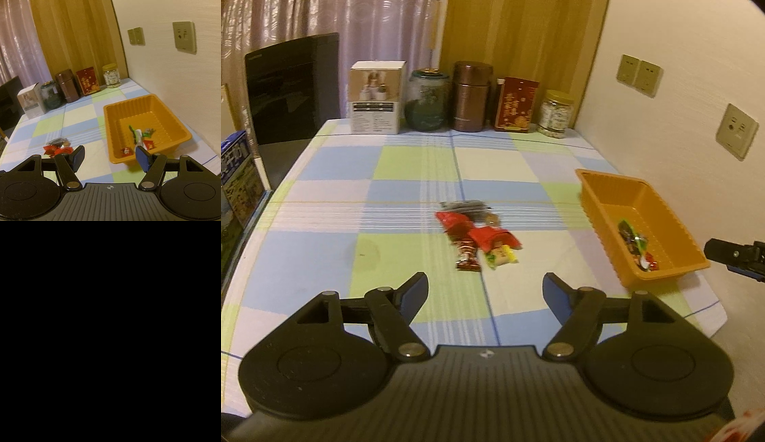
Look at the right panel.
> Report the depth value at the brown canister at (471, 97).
63.2 centimetres
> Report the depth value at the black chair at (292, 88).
58.7 centimetres
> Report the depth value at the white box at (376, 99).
54.6 centimetres
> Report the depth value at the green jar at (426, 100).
60.5 centimetres
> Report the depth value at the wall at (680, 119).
43.2 centimetres
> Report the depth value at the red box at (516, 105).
67.7 centimetres
